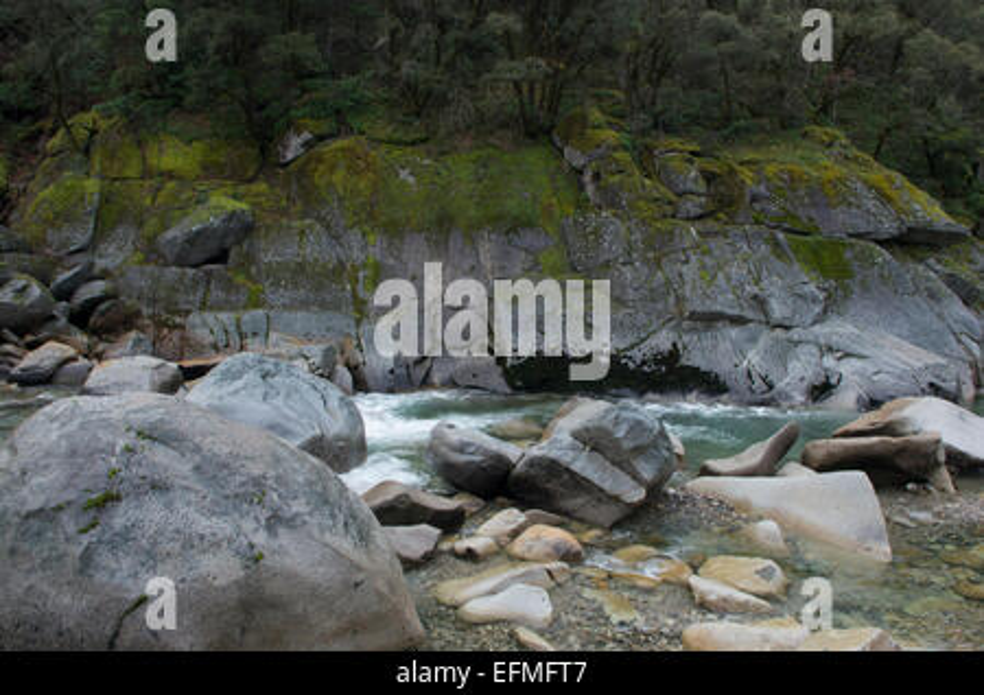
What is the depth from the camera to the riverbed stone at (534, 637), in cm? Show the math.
Opposite edges: (512, 628), (556, 650)
Actual span parallel to the image plane ≈ 29.8 cm
Span in pixels = √((556 - 512)² + (650 - 628)²) = 49 px
Focal length ≈ 660 px
Distance = focal length × actual span / span in pixels = 660 × 29.8 / 49 = 401.4 cm
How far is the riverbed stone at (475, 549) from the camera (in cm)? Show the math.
Opposite edges: (452, 550), (498, 545)
Actual span parallel to the image plane ≈ 39.4 cm
Span in pixels = √((498 - 452)² + (550 - 545)²) = 46 px
Distance = focal length × actual span / span in pixels = 660 × 39.4 / 46 = 565.3 cm
